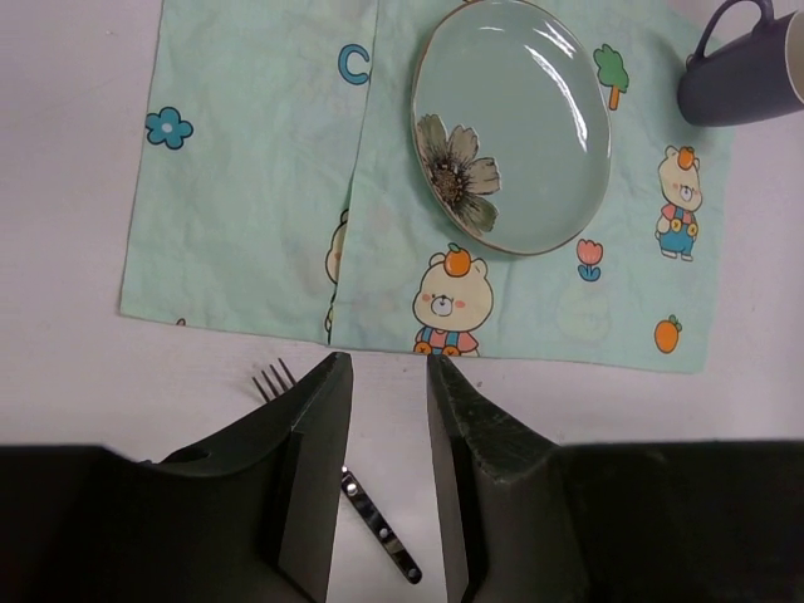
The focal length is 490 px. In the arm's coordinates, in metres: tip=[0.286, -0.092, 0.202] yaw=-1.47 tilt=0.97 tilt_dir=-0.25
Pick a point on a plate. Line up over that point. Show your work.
Plate: at (511, 131)
Where the gripper would land: (264, 332)
Gap right in the image ~ 0.198 m
Gap up in the image ~ 0.160 m
Image right, in the arm's axes = (cos(yaw), sin(yaw)) = (cos(-1.47), sin(-1.47)) = (0.101, -0.995)
Image up, in the arm's axes = (-sin(yaw), cos(yaw)) = (0.995, 0.101)
Move = gap right * image right + gap up * image up = 0.198 * (0.101, -0.995) + 0.160 * (0.995, 0.101) = (0.179, -0.181) m
New position = tip + move = (0.286, -0.092) + (0.179, -0.181) = (0.465, -0.273) m
Distance to move = sqrt(0.179**2 + (-0.181)**2) = 0.255 m
Lined up to begin with (within 0.02 m)? 0.255 >= 0.02, so no
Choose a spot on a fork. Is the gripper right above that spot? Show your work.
Fork: at (364, 505)
Where the gripper would land: (264, 332)
Gap right in the image ~ 0.070 m
Gap up in the image ~ -0.127 m
Image right, in the arm's axes = (cos(yaw), sin(yaw)) = (cos(-1.47), sin(-1.47)) = (0.101, -0.995)
Image up, in the arm's axes = (-sin(yaw), cos(yaw)) = (0.995, 0.101)
Move = gap right * image right + gap up * image up = 0.070 * (0.101, -0.995) + (-0.127) * (0.995, 0.101) = (-0.119, -0.082) m
New position = tip + move = (0.286, -0.092) + (-0.119, -0.082) = (0.167, -0.174) m
Distance to move = sqrt((-0.119)**2 + (-0.082)**2) = 0.145 m
Lined up (within 0.02 m)? 0.145 >= 0.02, so no
